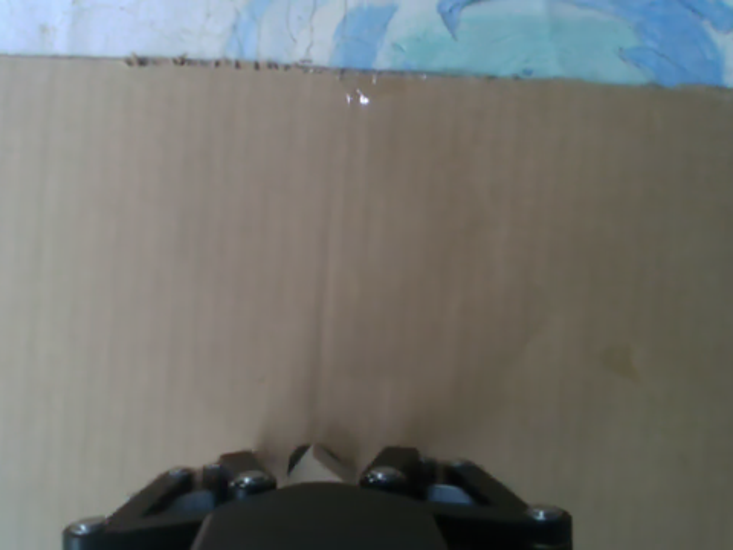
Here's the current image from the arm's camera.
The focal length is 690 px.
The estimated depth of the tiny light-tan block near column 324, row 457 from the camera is 10.1 inches.
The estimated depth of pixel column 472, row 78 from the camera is 10.4 inches.
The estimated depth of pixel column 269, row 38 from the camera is 10.5 inches.
